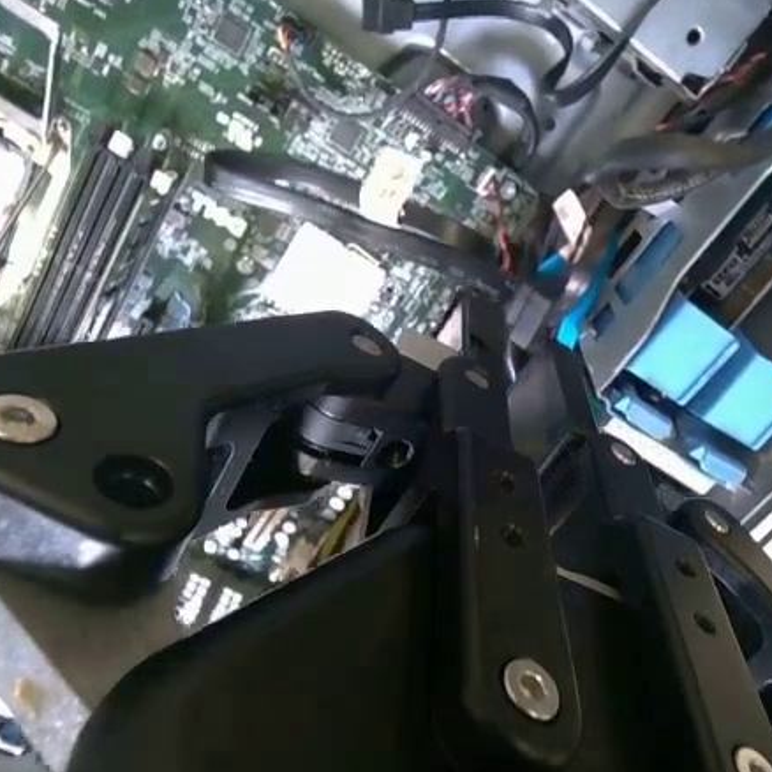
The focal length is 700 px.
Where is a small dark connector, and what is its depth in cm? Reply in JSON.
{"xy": [386, 13], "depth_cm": 25.5}
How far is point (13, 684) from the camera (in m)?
0.06
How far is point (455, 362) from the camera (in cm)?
12.0
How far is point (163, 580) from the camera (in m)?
0.07
